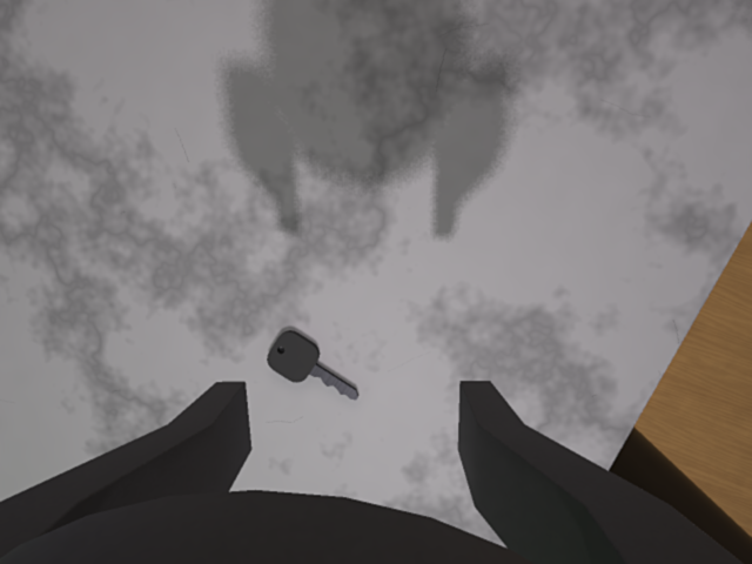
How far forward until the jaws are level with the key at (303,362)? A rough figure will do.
3 inches.
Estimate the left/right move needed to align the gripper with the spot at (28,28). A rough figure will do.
6 inches to the left.
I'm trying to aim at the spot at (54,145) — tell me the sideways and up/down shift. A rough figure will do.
6 inches to the left / 3 inches up.
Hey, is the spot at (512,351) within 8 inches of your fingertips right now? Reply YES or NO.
YES.
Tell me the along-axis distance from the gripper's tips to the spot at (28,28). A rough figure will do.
4 inches.
